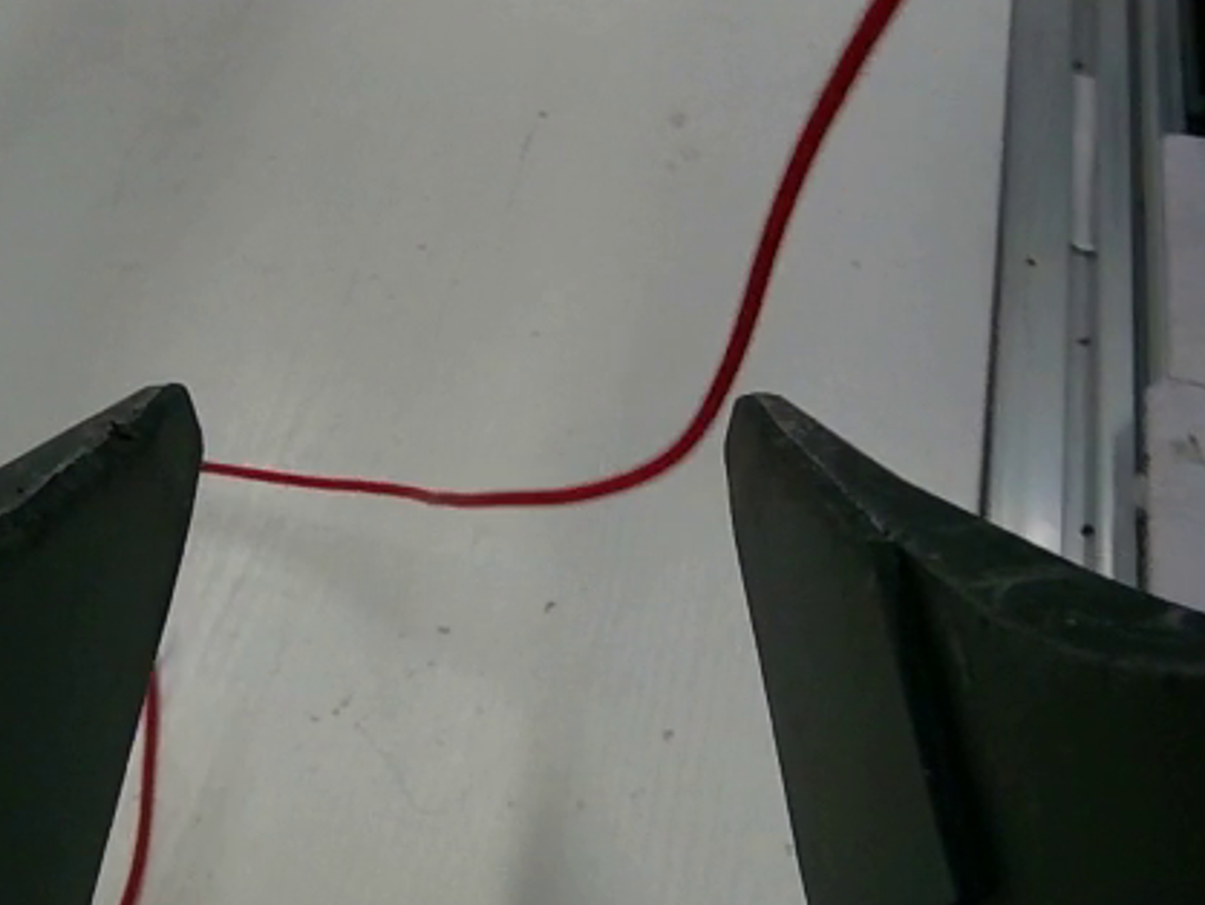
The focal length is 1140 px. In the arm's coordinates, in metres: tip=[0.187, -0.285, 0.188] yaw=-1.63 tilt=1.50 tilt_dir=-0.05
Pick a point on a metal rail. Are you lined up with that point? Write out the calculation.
Metal rail: pixel (1065, 168)
Going straight down, the gripper lands at: (576, 741)
Offset right in the picture ~ 0.167 m
Offset up in the picture ~ 0.175 m
Picture right, in the arm's axes = (cos(yaw), sin(yaw)) = (cos(-1.63), sin(-1.63)) = (-0.059, -0.998)
Picture up, in the arm's axes = (-sin(yaw), cos(yaw)) = (0.998, -0.059)
Move = offset right * picture right + offset up * picture up = 0.167 * (-0.059, -0.998) + 0.175 * (0.998, -0.059) = (0.165, -0.177) m
Goal = tip + move = (0.187, -0.285) + (0.165, -0.177) = (0.352, -0.462) m
Distance to move = sqrt(0.165**2 + (-0.177)**2) = 0.242 m
Lined up (within 0.02 m)? 0.242 >= 0.02, so no
